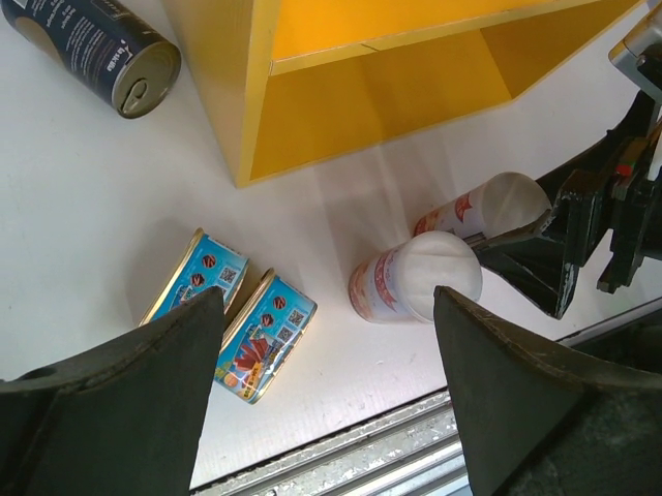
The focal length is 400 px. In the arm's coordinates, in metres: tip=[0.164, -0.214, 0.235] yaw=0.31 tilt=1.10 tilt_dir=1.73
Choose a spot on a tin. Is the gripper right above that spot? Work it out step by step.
Tin: at (261, 340)
Where the gripper would land: (270, 317)
Offset right in the picture ≈ -0.007 m
Offset up in the picture ≈ -0.018 m
Picture right, in the arm's axes = (cos(yaw), sin(yaw)) = (cos(0.31), sin(0.31)) = (0.952, 0.305)
Picture up, in the arm's axes = (-sin(yaw), cos(yaw)) = (-0.305, 0.952)
Move = offset right · picture right + offset up · picture up = -0.007 · (0.952, 0.305) + (-0.018) · (-0.305, 0.952) = (-0.001, -0.019) m
Target = tip + move = (0.164, -0.214) + (-0.001, -0.019) = (0.163, -0.233) m
Distance to move = √((-0.001)² + (-0.019)²) = 0.019 m
Lined up (within 0.02 m)? 0.019 < 0.02, so yes
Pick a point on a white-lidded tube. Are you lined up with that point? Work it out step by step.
White-lidded tube: at (391, 286)
Where the gripper would land: (270, 317)
Offset right in the picture ≈ 0.078 m
Offset up in the picture ≈ 0.019 m
Picture right, in the arm's axes = (cos(yaw), sin(yaw)) = (cos(0.31), sin(0.31)) = (0.952, 0.305)
Picture up, in the arm's axes = (-sin(yaw), cos(yaw)) = (-0.305, 0.952)
Move = offset right · picture right + offset up · picture up = 0.078 · (0.952, 0.305) + 0.019 · (-0.305, 0.952) = (0.068, 0.042) m
Target = tip + move = (0.164, -0.214) + (0.068, 0.042) = (0.232, -0.172) m
Distance to move = √(0.068² + 0.042²) = 0.080 m
Lined up (within 0.02 m)? 0.080 ≥ 0.02, so no
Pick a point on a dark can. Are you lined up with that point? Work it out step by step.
Dark can: at (97, 38)
Where the gripper would land: (270, 317)
Offset right in the picture ≈ -0.136 m
Offset up in the picture ≈ 0.203 m
Picture right, in the arm's axes = (cos(yaw), sin(yaw)) = (cos(0.31), sin(0.31)) = (0.952, 0.305)
Picture up, in the arm's axes = (-sin(yaw), cos(yaw)) = (-0.305, 0.952)
Move = offset right · picture right + offset up · picture up = -0.136 · (0.952, 0.305) + 0.203 · (-0.305, 0.952) = (-0.191, 0.152) m
Target = tip + move = (0.164, -0.214) + (-0.191, 0.152) = (-0.027, -0.062) m
Distance to move = √((-0.191)² + 0.152²) = 0.244 m
Lined up (within 0.02 m)? 0.244 ≥ 0.02, so no
